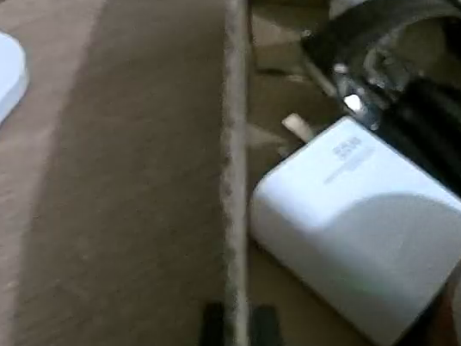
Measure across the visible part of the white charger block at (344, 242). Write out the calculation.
Real size ≈ 4.8 cm
Edges: (309, 288), (410, 160)
Size in pixels = √((410 - 309)² + (288 - 160)²) = 163 px
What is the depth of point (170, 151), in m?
0.186
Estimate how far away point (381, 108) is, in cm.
17.1
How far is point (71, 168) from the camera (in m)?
0.177
